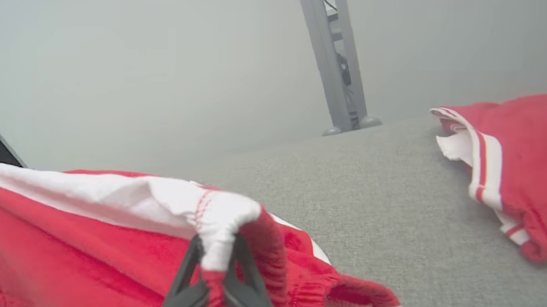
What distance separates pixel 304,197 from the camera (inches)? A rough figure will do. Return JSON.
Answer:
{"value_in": 13}
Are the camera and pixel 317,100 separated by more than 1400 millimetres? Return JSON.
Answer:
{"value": false}
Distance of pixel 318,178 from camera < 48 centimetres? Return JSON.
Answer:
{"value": true}
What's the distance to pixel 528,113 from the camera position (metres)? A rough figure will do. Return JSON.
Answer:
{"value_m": 0.29}
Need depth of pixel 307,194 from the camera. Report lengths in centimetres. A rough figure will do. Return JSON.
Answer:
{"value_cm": 32}
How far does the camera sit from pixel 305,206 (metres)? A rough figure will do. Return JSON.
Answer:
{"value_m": 0.31}
